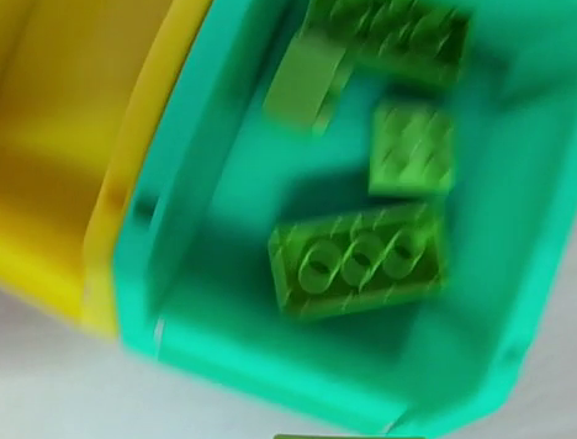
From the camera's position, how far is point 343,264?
0.628ft

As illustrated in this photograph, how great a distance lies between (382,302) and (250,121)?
0.089 meters

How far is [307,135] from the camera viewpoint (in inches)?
8.27

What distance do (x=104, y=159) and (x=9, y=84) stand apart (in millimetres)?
67

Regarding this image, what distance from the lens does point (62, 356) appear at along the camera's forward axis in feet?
0.716

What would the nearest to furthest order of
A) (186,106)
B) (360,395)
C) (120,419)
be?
(186,106) < (360,395) < (120,419)

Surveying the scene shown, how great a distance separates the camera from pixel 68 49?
0.212m

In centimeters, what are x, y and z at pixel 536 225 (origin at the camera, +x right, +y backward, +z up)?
(7.3, -14.1, -0.1)

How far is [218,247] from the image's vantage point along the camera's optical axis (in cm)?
21.1

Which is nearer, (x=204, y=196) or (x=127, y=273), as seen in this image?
(x=127, y=273)

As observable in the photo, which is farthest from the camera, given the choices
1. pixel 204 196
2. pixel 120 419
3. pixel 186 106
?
pixel 120 419

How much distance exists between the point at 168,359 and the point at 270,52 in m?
0.125

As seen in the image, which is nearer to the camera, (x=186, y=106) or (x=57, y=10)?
(x=186, y=106)

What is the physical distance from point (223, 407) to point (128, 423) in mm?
47

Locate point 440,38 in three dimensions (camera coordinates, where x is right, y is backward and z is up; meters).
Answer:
(0.057, -0.186, 0.071)

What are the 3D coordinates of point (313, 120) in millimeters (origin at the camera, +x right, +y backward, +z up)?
(9, -182, 35)

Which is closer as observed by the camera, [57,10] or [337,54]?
[337,54]

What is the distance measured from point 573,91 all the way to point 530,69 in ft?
0.146

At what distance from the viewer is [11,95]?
21.2 centimetres

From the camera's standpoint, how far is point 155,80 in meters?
0.136

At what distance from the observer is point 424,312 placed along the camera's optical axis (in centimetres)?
20.5

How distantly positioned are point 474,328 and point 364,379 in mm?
46

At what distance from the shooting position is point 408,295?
0.631ft
